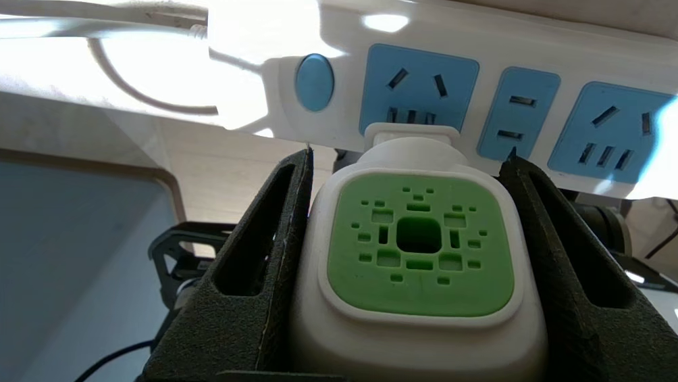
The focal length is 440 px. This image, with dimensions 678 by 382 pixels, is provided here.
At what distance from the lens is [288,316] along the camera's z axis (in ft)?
0.258

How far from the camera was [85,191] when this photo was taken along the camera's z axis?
1.231 metres

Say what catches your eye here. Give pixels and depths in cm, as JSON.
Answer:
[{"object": "power strip", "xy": [450, 80], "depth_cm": 14.6}]

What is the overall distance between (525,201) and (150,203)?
4.097 feet

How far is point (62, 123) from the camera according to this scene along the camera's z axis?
4.120ft

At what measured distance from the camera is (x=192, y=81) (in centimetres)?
19.8

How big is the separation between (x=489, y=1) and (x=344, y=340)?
0.126 m

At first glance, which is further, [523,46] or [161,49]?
[161,49]

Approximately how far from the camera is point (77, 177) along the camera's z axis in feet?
4.162

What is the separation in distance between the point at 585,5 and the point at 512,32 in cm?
2.8

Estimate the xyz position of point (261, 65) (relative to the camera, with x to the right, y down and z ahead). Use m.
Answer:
(-0.027, -0.044, 0.156)

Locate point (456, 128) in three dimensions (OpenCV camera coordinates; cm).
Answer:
(4.2, -2.2, 15.5)

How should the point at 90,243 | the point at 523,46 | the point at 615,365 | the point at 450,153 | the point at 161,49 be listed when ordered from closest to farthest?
the point at 615,365, the point at 450,153, the point at 523,46, the point at 161,49, the point at 90,243

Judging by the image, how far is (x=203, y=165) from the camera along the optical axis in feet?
4.067

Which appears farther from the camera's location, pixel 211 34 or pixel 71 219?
pixel 71 219

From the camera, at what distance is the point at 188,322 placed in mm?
70

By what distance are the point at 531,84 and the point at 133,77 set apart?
6.59 inches

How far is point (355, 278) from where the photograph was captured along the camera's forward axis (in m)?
0.076
